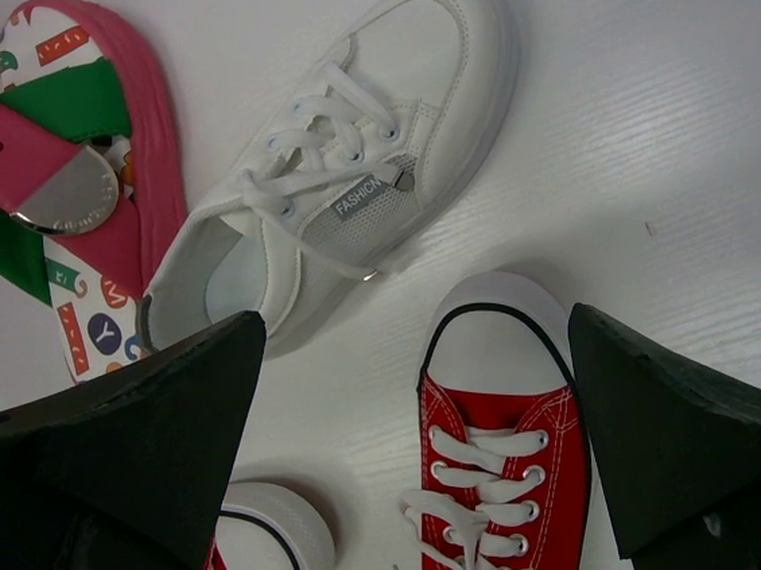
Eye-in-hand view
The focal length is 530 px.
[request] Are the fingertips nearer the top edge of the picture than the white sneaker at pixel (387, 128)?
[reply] no
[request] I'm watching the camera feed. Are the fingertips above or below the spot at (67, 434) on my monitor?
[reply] above
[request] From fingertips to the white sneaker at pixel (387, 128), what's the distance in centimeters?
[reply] 11.5 centimeters
